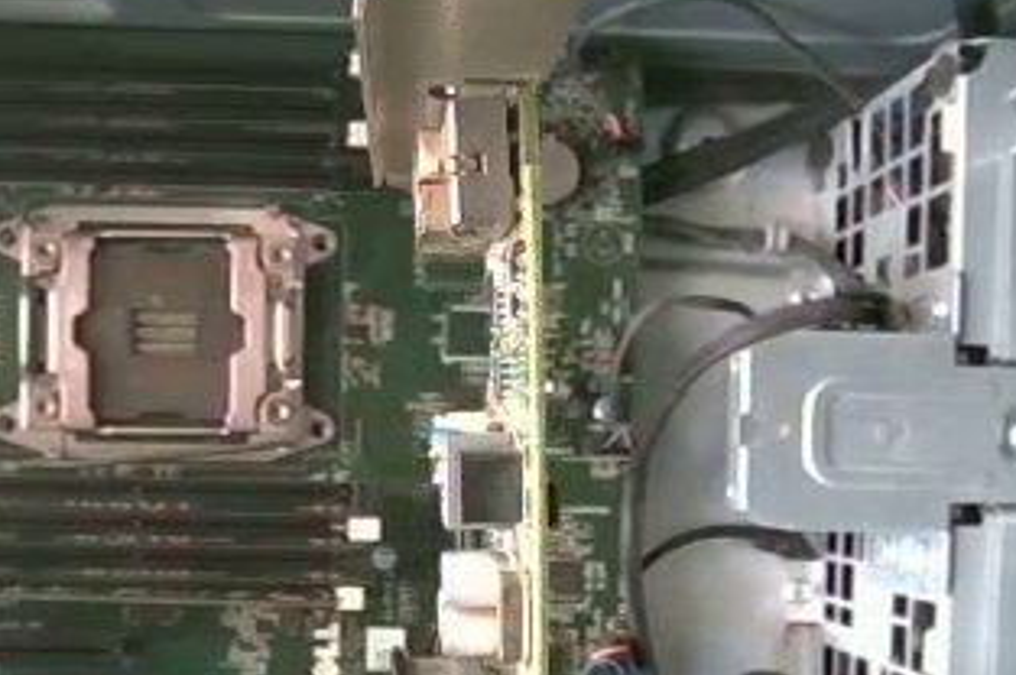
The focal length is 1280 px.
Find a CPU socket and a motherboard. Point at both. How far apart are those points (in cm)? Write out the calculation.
CPU socket: at (163, 326), depth ~ 38.2 cm
Motherboard: at (76, 488), depth ~ 38.3 cm
Difference across the image ~ 5.5 cm
Depth difference = 38.3 - 38.2 = 0.1 cm
Total distance = sqrt(difference across the image**2 + depth difference**2) = sqrt(5.5**2 + 0.1**2) = 5.5 cm
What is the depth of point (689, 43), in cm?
38.1
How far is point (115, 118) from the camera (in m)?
0.380
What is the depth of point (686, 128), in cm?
40.3
